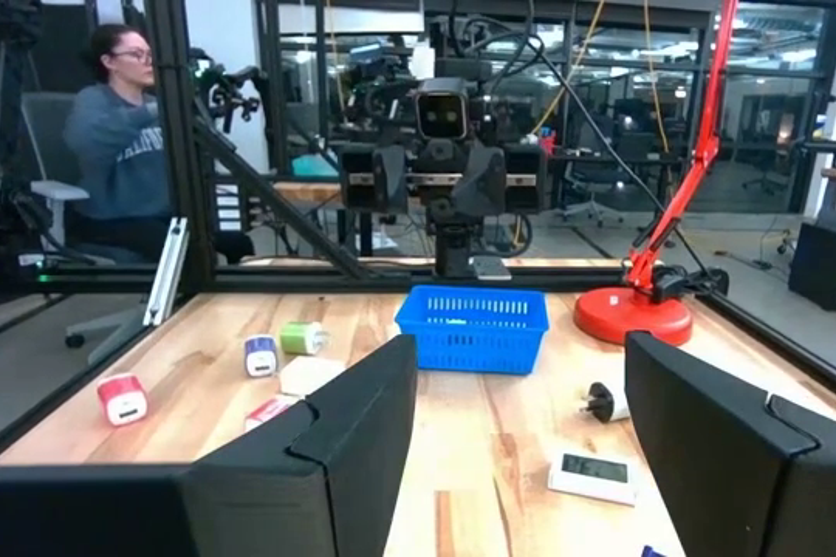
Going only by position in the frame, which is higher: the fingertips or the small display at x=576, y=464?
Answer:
the fingertips
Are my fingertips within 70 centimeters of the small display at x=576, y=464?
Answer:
yes
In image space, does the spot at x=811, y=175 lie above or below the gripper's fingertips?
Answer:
above
